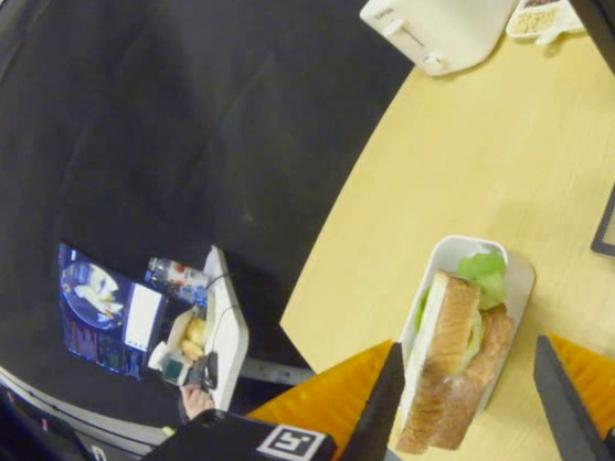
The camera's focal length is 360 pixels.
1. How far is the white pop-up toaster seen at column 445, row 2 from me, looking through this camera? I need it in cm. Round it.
The white pop-up toaster seen at column 445, row 2 sits about 30 centimeters away.
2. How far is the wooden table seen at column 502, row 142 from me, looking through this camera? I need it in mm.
That's 285 millimeters.
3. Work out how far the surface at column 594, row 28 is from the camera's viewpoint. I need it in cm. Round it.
The depth is 13 centimeters.
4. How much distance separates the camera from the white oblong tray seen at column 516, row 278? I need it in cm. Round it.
It's 21 centimeters away.
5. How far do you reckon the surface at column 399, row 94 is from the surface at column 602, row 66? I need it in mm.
319 millimeters
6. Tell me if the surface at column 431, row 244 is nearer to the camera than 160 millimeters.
No.
